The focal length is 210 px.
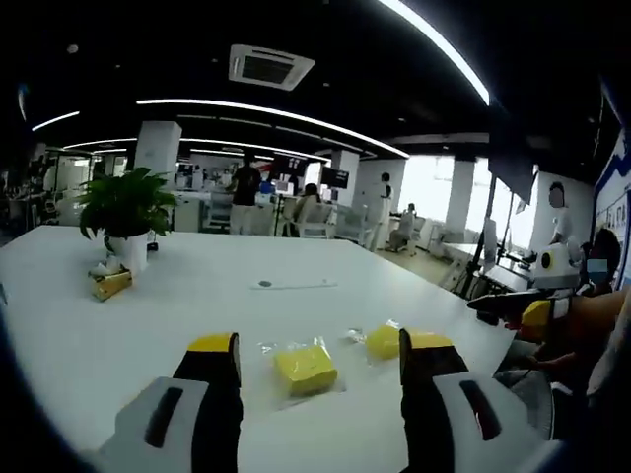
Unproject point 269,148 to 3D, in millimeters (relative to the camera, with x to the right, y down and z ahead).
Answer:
(-1592, -2806, 6091)

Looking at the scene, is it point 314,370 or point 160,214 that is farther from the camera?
point 160,214

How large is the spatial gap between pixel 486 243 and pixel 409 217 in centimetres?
405.4

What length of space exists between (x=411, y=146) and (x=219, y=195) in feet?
16.365

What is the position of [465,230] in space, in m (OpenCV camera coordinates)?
(3.312, -0.147, 3.895)

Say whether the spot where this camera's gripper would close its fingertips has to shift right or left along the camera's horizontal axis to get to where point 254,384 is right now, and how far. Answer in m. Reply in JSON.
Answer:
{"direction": "left", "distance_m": 0.103}

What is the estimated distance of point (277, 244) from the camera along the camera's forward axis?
1.070 meters

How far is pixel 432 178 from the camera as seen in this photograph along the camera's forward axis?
4.834m

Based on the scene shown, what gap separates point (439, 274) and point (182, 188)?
619.7cm

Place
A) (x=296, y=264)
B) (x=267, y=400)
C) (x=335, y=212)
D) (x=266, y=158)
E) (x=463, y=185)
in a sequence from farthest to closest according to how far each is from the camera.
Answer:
(x=266, y=158) → (x=463, y=185) → (x=335, y=212) → (x=296, y=264) → (x=267, y=400)

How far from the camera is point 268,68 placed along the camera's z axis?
188.9 cm

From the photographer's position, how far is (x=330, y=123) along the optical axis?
423.5 cm

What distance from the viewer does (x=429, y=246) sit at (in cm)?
450.3

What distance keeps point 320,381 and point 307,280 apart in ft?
1.475

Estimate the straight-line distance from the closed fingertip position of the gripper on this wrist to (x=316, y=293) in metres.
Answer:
0.519

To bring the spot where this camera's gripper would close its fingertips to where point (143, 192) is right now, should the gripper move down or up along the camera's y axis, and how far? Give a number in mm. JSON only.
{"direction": "up", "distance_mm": 177}

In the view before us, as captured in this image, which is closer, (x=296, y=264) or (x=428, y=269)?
(x=296, y=264)

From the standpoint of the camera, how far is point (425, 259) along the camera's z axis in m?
4.347

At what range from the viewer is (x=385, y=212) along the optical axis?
12.777 feet

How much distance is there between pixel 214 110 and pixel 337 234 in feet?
14.024

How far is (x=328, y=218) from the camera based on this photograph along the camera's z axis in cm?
302.5

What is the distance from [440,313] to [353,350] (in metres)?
0.369

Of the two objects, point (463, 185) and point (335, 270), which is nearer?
point (335, 270)

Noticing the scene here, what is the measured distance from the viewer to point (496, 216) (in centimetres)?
332.1

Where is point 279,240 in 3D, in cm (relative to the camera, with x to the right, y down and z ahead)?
(-22.6, 2.4, 116.2)

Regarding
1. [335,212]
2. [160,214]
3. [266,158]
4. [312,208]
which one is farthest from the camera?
[266,158]

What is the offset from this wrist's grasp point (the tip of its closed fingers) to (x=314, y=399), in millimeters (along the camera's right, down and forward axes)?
(-6, 207, 131)
